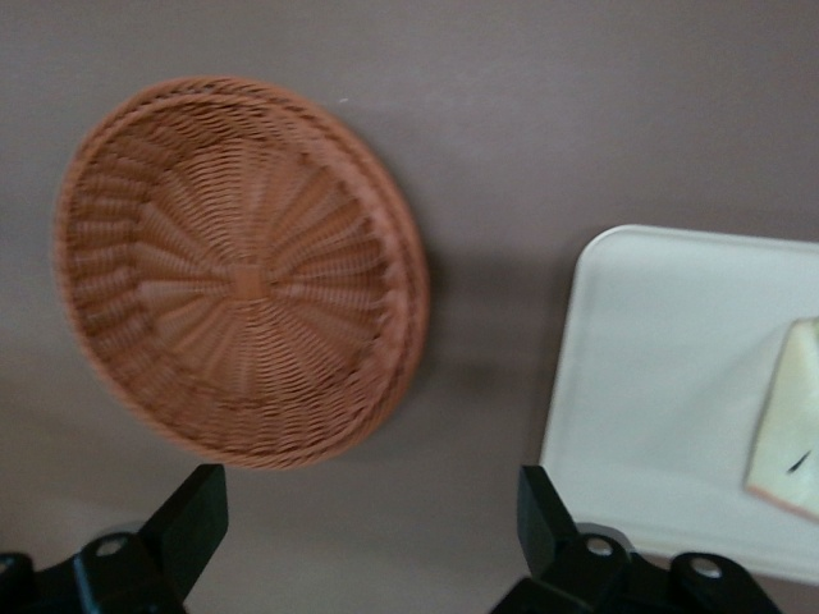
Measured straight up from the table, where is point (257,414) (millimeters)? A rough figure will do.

approximately 20 mm

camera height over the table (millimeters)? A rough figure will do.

approximately 381 mm

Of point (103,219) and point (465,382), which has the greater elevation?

point (103,219)

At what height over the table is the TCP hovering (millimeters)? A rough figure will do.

approximately 241 mm

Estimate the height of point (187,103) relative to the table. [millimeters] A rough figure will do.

approximately 54 mm

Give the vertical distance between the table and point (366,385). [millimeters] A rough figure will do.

approximately 34 mm

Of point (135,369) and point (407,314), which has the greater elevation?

point (407,314)

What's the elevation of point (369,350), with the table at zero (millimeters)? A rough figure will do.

approximately 18 mm

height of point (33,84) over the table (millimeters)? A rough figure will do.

approximately 0 mm

